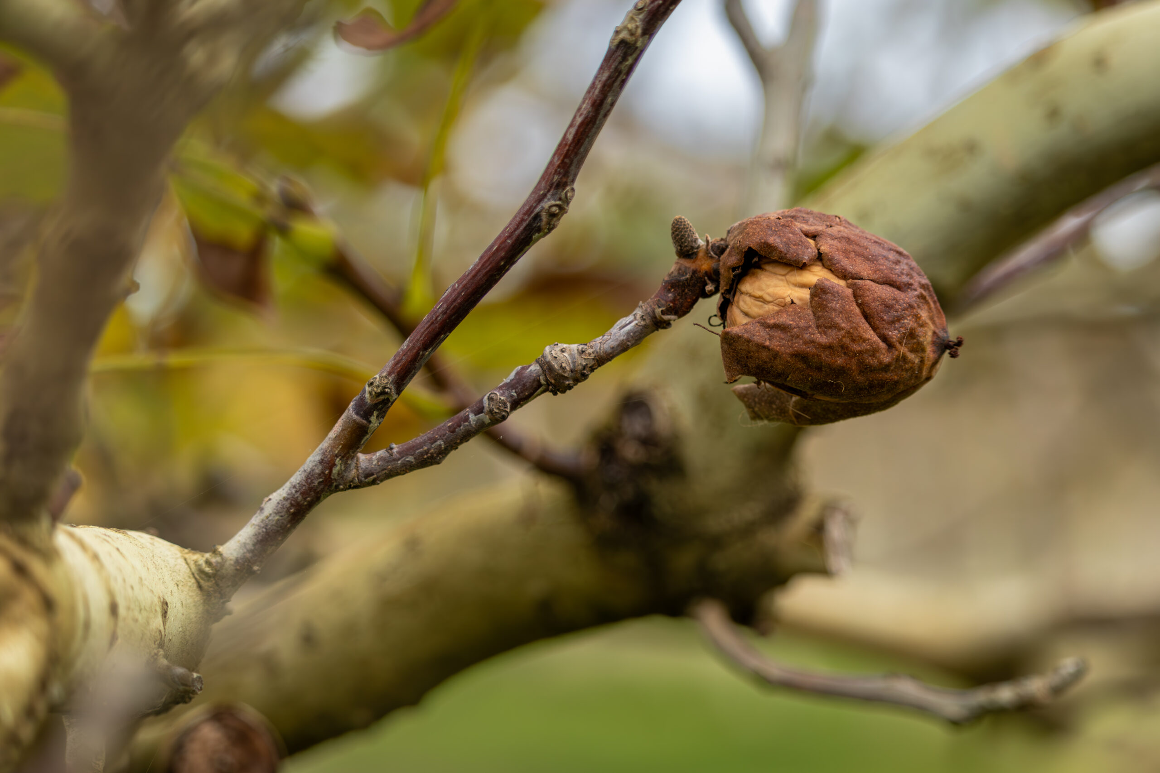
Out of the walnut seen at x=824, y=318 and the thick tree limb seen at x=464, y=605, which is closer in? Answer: The walnut.
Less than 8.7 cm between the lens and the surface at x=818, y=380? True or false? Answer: False.
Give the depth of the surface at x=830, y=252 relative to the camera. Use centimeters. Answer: 19.1 cm.
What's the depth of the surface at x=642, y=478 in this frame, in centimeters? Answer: 31.2 cm.
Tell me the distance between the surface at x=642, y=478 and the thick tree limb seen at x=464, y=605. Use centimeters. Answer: 7.3 cm.
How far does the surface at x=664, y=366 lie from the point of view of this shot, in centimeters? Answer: 31.4 cm.
